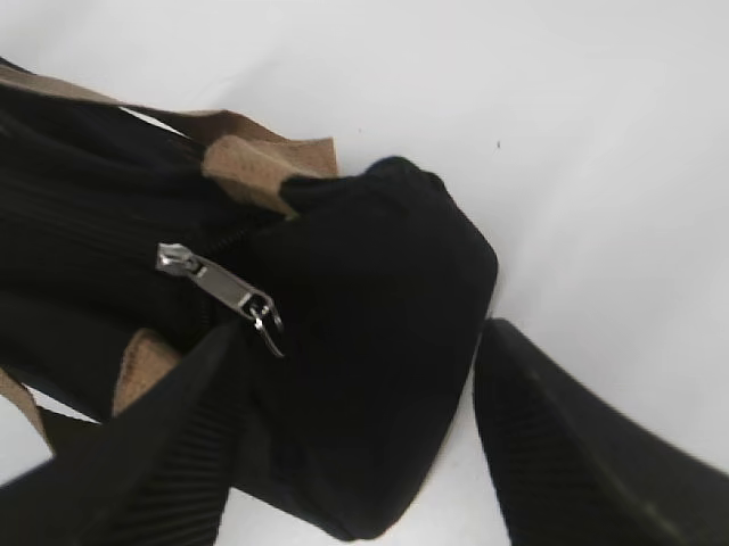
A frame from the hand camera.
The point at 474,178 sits 31.4 cm from the camera.
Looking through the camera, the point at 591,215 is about 29.4 cm away.
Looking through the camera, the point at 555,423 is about 8.1 cm away.
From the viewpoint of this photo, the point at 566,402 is 8.7 cm away.
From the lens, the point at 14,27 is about 43.1 cm away.
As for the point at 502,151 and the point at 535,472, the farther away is the point at 502,151.
